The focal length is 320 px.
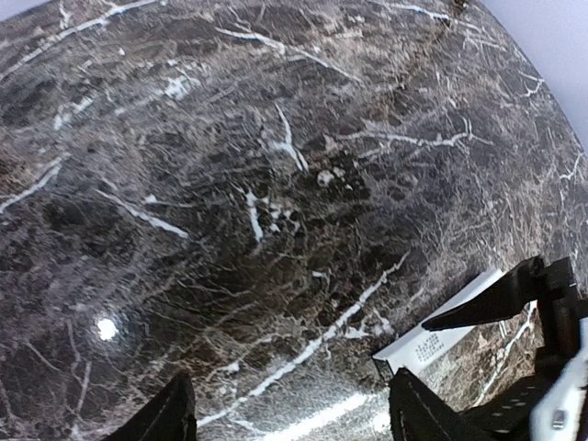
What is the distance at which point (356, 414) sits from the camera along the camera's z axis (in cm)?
21.2

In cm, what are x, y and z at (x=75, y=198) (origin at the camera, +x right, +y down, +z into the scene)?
(-16.8, -1.8, 21.3)

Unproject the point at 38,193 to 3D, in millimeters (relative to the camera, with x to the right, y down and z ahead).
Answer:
(-207, -24, 206)

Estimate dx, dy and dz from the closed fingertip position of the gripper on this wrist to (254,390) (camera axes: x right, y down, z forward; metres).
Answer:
(-0.025, 0.066, 0.111)

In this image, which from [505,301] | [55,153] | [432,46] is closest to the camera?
[505,301]

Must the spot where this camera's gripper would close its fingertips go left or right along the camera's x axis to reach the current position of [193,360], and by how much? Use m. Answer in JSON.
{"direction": "left", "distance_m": 0.068}

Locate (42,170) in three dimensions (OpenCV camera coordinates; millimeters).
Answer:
(-208, -44, 212)

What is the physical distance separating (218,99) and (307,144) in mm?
91

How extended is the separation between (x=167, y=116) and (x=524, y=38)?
802mm

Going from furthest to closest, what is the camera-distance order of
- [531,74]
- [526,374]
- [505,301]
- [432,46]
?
[531,74]
[432,46]
[526,374]
[505,301]

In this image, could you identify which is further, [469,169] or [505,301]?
[469,169]

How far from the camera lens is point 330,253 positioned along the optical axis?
0.247 m

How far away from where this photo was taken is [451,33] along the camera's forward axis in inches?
16.00

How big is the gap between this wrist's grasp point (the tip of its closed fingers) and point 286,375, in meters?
0.132

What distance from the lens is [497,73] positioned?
1.331 feet

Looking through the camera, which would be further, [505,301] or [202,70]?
[202,70]

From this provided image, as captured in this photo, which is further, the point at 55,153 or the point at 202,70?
the point at 202,70

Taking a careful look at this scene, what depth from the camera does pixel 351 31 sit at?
33.9 cm

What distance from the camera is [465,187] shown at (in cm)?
30.2

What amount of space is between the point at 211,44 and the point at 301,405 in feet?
1.118

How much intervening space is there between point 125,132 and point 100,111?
38 millimetres

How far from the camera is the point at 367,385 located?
0.220 meters

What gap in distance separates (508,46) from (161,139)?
0.667 m

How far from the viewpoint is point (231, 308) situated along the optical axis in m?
0.218

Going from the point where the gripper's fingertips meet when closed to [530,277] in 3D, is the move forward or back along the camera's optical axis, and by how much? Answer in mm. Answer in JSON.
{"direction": "forward", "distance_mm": 36}

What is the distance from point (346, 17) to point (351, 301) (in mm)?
347

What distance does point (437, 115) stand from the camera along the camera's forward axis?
0.326 m
